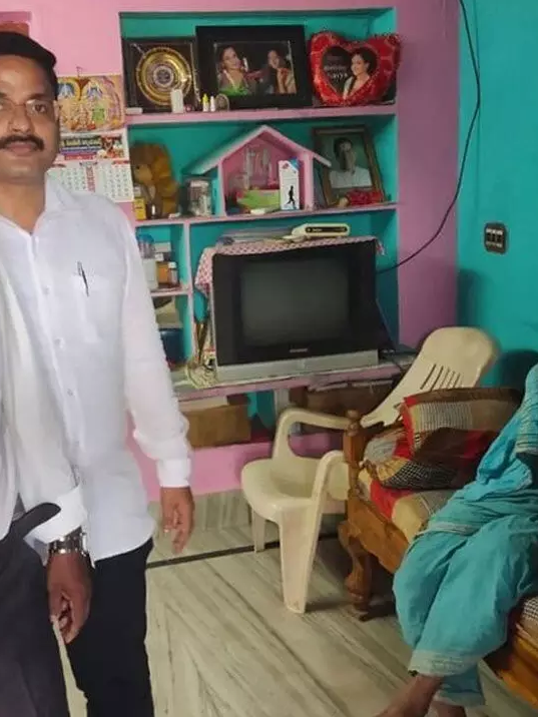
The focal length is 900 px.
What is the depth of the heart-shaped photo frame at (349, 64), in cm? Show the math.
Edges: (309, 67), (398, 67)
Physical size ≈ 31.7 cm
Size in the image = 398 - 309 = 89 px
Distance from the camera = focal length * physical size / size in the image = 900 * 31.7 / 89 = 320.6 cm
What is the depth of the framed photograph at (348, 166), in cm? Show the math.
Edges: (341, 127), (356, 206)
Physical size ≈ 30.9 cm
Size in the image = sqrt((356 - 341)^2 + (206 - 127)^2) = 80 px
Distance from the camera = focal length * physical size / size in the image = 900 * 30.9 / 80 = 347.6 cm
